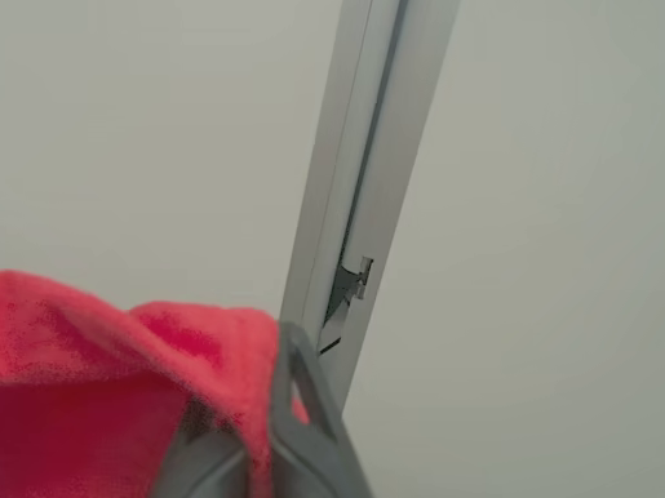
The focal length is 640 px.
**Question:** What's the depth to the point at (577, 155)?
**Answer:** approx. 43.6 centimetres

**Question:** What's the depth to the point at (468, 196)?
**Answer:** approx. 45.8 centimetres

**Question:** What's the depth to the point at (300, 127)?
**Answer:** approx. 45.7 centimetres

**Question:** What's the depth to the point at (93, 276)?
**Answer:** approx. 51.4 centimetres

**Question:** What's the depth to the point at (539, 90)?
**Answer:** approx. 43.2 centimetres

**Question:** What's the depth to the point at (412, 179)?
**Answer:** approx. 46.2 centimetres

